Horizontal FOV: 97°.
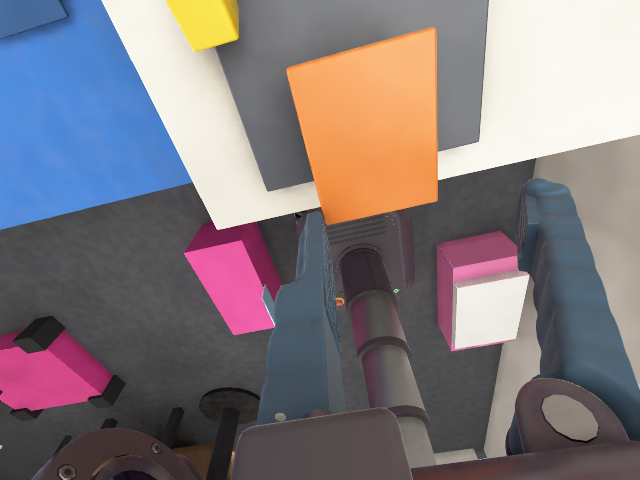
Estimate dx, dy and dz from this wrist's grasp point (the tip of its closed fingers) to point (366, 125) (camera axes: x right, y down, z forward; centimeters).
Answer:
(2.3, -6.2, -3.7)

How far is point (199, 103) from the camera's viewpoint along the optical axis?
23.4 cm

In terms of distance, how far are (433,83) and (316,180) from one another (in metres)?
0.085

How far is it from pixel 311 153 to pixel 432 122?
0.242 feet

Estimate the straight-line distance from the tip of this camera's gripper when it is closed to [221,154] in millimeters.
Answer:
130

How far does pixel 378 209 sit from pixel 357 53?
0.093 m

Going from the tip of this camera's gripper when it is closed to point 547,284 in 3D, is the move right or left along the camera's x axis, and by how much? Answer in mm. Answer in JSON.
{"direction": "right", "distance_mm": 82}

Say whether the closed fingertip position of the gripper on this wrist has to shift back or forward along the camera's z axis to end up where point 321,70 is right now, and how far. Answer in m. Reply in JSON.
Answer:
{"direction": "back", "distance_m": 0.052}

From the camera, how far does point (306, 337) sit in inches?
4.12

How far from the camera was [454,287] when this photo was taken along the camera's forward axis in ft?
3.852

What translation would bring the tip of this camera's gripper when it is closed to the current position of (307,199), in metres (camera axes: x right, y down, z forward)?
(-0.017, -0.035, 0.080)

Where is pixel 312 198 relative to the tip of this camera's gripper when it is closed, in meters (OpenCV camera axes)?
(-0.012, -0.036, 0.080)

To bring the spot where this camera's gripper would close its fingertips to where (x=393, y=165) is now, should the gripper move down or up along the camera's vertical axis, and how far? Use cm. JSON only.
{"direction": "up", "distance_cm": 4.2}

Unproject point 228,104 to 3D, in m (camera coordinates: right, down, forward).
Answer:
(-0.076, -0.113, 0.235)

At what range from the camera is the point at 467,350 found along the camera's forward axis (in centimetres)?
171.7

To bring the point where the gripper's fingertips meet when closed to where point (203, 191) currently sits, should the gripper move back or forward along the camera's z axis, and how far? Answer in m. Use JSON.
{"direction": "forward", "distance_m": 0.072}

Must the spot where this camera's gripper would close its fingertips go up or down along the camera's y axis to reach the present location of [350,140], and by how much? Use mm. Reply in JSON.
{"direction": "up", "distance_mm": 54}

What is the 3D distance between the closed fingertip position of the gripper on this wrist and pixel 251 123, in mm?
109

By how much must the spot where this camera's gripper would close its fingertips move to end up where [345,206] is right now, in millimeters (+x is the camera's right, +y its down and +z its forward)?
(13, -17, -9)

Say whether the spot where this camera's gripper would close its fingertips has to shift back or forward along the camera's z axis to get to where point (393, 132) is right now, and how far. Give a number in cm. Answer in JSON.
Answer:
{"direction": "back", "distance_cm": 3.4}
